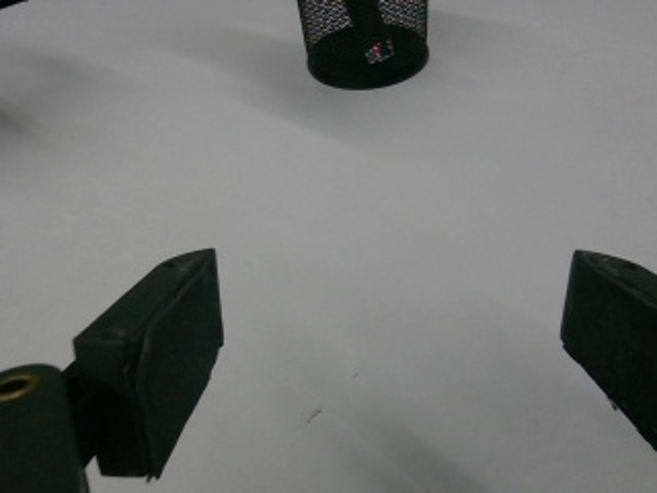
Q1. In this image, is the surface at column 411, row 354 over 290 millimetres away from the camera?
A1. No

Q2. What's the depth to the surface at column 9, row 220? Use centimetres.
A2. 24.0 centimetres

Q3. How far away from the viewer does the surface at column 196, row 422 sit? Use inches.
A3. 6.1 inches

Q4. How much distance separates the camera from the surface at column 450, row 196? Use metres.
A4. 0.207 metres

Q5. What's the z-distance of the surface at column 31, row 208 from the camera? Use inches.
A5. 9.6 inches

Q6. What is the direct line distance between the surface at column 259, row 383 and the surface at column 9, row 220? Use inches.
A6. 6.9 inches

